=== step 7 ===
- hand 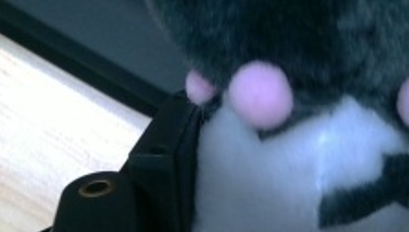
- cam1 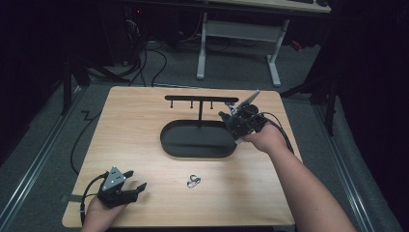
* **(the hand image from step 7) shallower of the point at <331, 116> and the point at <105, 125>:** The point at <331, 116>
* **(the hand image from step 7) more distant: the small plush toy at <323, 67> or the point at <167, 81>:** The point at <167, 81>
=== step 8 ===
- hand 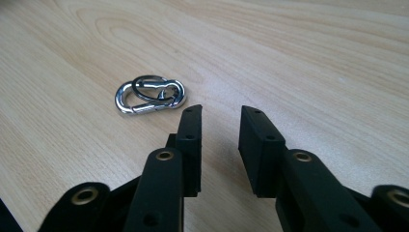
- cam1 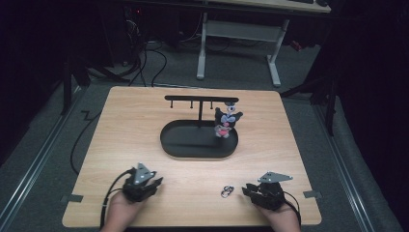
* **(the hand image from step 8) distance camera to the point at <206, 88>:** 5.5 in
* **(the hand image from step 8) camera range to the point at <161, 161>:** 2.7 in
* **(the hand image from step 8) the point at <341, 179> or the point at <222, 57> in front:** The point at <341, 179>
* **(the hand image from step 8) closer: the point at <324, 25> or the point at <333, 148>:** The point at <333, 148>
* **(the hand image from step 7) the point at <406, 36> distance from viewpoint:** 2.5 in
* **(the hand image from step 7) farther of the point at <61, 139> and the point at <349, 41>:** The point at <61, 139>
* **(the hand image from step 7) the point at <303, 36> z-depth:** 2.6 in
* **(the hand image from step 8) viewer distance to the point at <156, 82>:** 5.5 in
